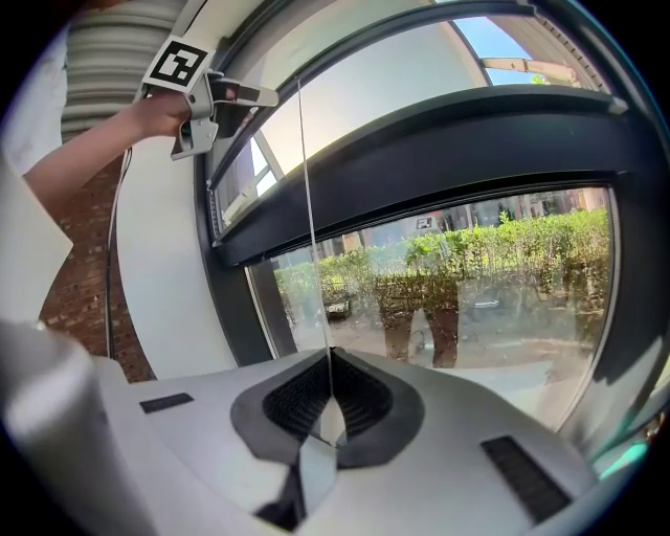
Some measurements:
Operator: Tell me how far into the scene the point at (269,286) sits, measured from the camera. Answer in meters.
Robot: 0.547 meters
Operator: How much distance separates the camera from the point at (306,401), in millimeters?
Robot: 75 millimeters
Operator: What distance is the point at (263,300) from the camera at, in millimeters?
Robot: 523 millimeters
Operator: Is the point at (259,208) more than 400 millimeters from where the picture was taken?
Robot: No
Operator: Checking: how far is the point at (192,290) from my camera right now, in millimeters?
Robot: 366 millimeters
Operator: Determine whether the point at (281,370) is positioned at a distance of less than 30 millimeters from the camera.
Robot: No
